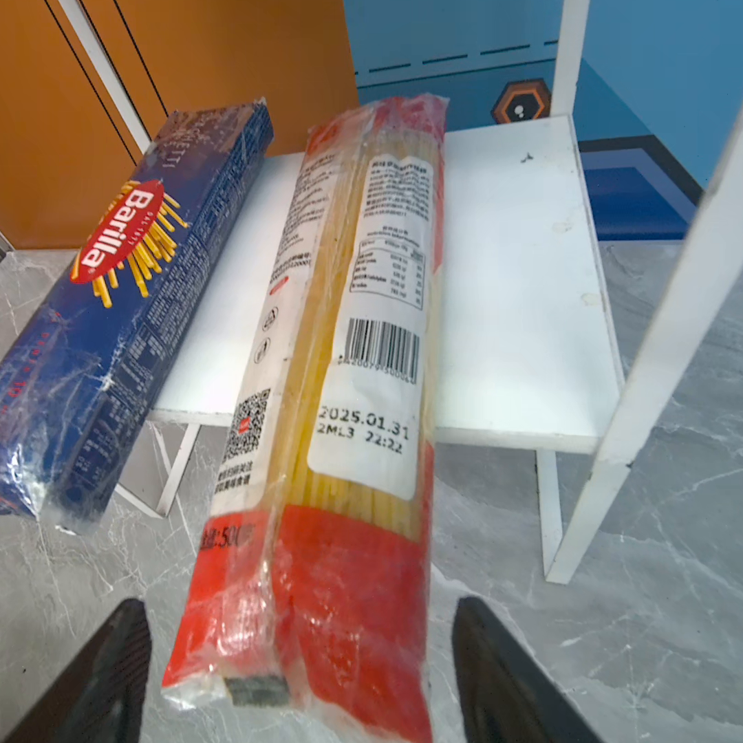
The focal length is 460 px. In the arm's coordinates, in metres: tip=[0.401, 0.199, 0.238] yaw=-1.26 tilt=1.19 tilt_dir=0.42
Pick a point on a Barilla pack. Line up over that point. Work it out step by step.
Barilla pack: at (41, 445)
Spot straight below the gripper: (335, 651)
Offset right in the image ≈ -0.106 m
Offset up in the image ≈ 0.067 m
Image right, in the arm's axes = (cos(yaw), sin(yaw)) = (cos(-1.26), sin(-1.26)) = (0.306, -0.952)
Image up, in the arm's axes = (-sin(yaw), cos(yaw)) = (0.952, 0.306)
Move = offset right × image right + offset up × image up = -0.106 × (0.306, -0.952) + 0.067 × (0.952, 0.306) = (0.031, 0.121) m
Goal = tip + move = (0.401, 0.199) + (0.031, 0.121) = (0.432, 0.320) m
Length of the move = √(0.031² + 0.121²) = 0.125 m
Lined up before moving (within 0.02 m)? 0.125 ≥ 0.02, so no
